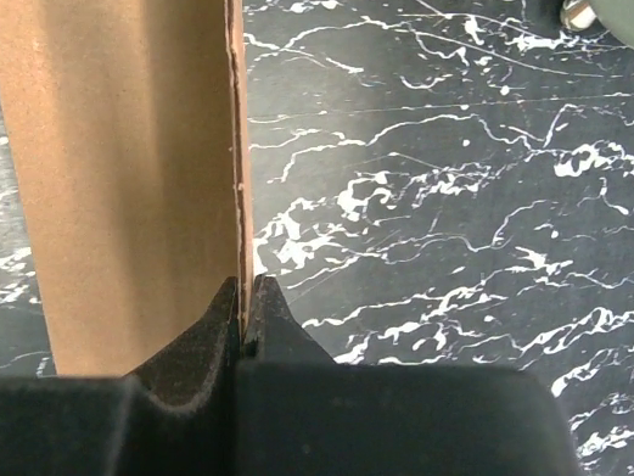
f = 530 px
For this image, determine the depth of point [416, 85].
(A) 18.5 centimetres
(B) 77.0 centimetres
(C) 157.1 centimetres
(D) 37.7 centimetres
D

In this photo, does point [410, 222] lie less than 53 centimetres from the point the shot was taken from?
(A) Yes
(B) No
A

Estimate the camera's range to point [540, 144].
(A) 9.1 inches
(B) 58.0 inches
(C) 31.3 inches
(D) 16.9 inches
D

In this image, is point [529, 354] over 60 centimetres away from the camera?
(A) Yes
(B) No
B

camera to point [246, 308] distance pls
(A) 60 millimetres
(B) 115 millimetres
B

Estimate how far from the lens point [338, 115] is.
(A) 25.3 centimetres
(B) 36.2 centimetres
B

